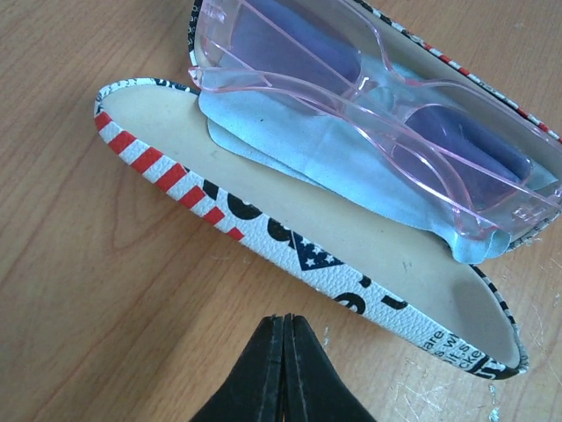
- Can you tell how far the spot at (554, 145) is from the camera?
- The spot at (554, 145) sits 116 millimetres from the camera.
- Which sits further from the lens, the spot at (191, 176) or the spot at (366, 171)?
- Measured from the camera, the farther of the spot at (366, 171) and the spot at (191, 176) is the spot at (366, 171).
- distance from the light blue cloth at pixel (325, 149) to the spot at (554, 145)?
- Measured point to point, the light blue cloth at pixel (325, 149) and the spot at (554, 145) are 79 millimetres apart.
